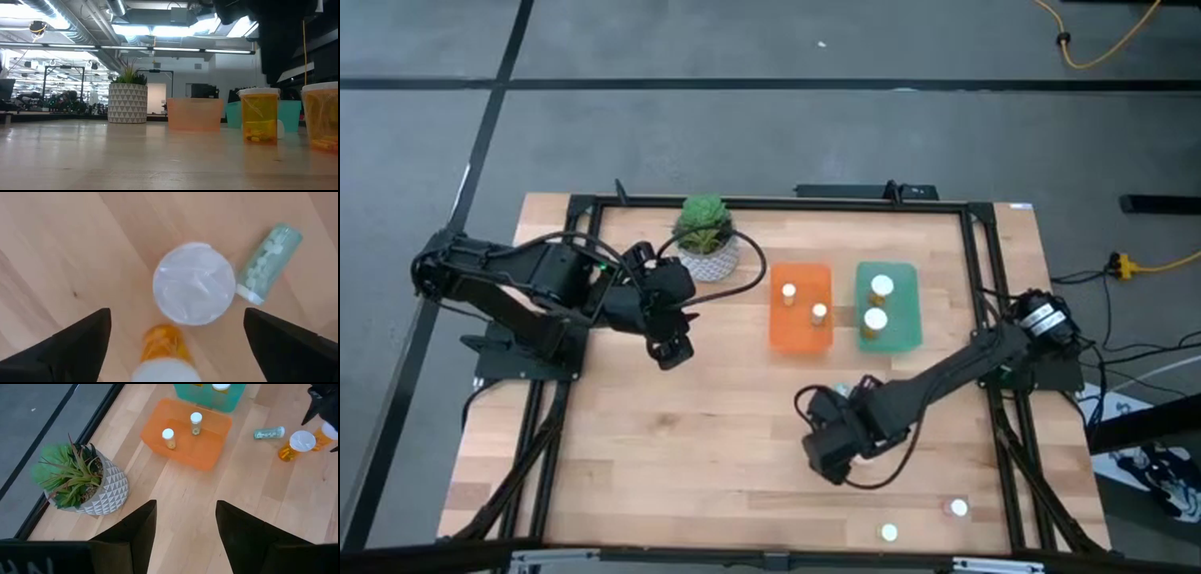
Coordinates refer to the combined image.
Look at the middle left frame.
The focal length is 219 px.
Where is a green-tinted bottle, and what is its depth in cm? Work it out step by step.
Pixel: (266, 261)
Edges: (244, 298), (289, 226)
Apparent size = sqrt((289 - 244)**2 + (298 - 226)**2) = 85 px
Actual size ~ 6.7 cm
Distance = focal length * actual size / apparent size = 219 * 6.7 / 85 = 17.3 cm
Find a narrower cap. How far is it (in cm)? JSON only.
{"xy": [166, 365], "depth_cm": 12.9}
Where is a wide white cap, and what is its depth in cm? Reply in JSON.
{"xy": [193, 292], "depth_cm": 11.9}
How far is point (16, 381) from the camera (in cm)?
4.3
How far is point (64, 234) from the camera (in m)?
0.179
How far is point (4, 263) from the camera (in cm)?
18.3
